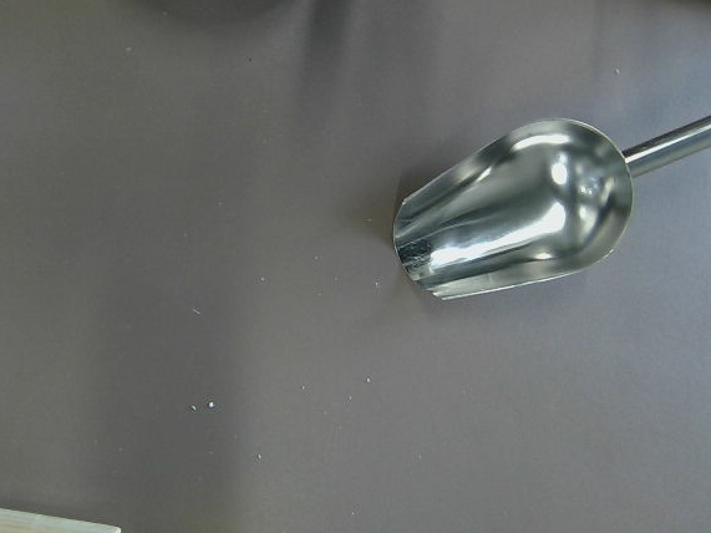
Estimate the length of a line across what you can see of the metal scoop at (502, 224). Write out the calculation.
Real size ≈ 19.3 cm
Edge pixels: (408, 276), (678, 128)
Size in pixels = √((678 - 408)² + (276 - 128)²) = 308 px
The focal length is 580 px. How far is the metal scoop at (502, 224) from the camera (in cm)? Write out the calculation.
Depth = focal length · real size / size in pixels = 580 · 19.3 / 308 = 36.3 cm
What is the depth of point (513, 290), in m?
0.393
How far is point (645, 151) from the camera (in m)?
0.359
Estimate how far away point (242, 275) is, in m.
0.376
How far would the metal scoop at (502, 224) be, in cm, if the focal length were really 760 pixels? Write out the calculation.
Depth = focal length · real size / size in pixels = 760 · 19.3 / 308 = 47.6 cm
